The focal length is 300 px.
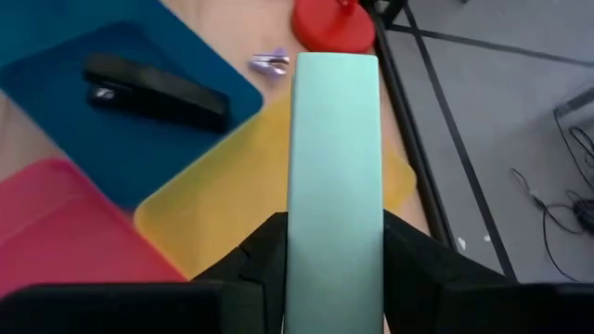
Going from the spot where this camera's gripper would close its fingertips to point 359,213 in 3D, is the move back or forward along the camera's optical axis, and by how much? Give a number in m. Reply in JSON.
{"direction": "back", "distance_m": 0.025}

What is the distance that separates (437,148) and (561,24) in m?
2.401

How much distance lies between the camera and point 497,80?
2.111 metres

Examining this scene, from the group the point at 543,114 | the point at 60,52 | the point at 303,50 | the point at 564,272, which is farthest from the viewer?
the point at 543,114

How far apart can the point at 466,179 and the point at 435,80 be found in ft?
2.261

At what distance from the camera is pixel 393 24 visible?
2025 mm

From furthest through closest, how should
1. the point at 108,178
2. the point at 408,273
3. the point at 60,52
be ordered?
the point at 60,52 → the point at 108,178 → the point at 408,273

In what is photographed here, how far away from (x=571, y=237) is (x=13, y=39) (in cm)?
234.2

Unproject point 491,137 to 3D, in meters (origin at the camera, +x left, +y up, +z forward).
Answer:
(-1.189, 0.189, 1.830)

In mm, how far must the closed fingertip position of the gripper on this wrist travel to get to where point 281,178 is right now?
269

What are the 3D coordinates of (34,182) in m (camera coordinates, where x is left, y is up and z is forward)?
(0.221, -0.012, 0.248)

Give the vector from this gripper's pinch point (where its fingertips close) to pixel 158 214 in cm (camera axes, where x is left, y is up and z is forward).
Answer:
(15.1, -2.8, 19.0)

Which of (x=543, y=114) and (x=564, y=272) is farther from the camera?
(x=543, y=114)

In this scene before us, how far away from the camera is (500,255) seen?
4.836ft

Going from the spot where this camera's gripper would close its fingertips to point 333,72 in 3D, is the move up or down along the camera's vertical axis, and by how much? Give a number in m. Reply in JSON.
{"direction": "up", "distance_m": 0.049}

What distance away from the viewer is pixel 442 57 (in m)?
2.031

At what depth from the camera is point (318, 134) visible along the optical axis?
0.296 feet

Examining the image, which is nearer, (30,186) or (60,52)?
(30,186)

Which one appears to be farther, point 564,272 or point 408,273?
point 564,272

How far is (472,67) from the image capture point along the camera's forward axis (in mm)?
2091

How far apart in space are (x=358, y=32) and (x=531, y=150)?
1960mm

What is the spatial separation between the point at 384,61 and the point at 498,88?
2.040m

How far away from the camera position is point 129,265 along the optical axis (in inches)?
11.36

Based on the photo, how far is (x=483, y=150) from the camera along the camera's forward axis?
1.756 meters

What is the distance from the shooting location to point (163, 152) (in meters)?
0.343

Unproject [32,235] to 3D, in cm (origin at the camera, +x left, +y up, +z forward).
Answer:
(24.8, -6.2, 27.5)

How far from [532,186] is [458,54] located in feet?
3.322
